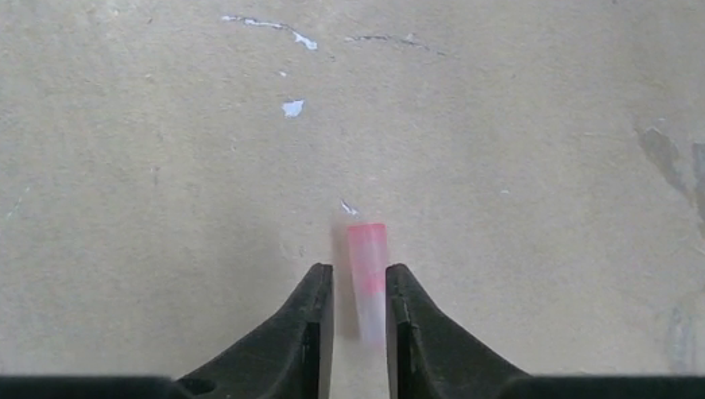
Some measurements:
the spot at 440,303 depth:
20.1 centimeters.
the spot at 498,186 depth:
20.8 centimeters.
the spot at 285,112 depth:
18.5 centimeters.
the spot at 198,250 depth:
17.6 centimeters.
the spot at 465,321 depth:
20.4 centimeters.
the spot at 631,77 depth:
22.8 centimeters.
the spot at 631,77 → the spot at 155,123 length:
17.9 centimeters.
